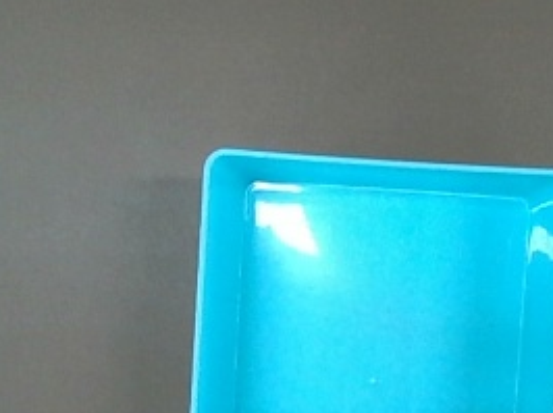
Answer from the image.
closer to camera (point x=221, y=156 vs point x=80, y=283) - Point x=221, y=156
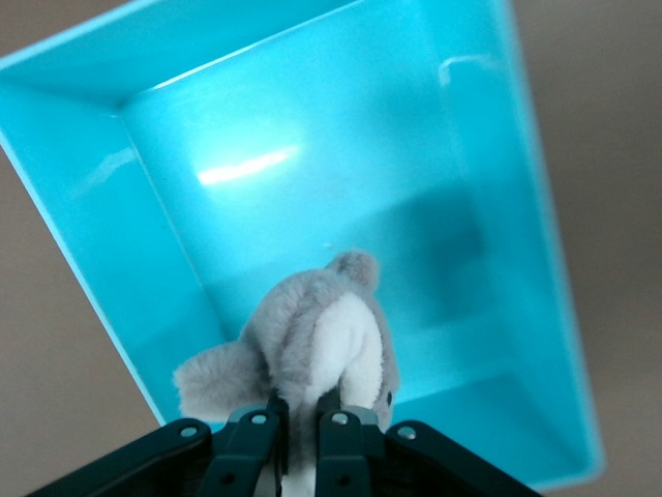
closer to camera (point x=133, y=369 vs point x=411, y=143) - Point x=133, y=369
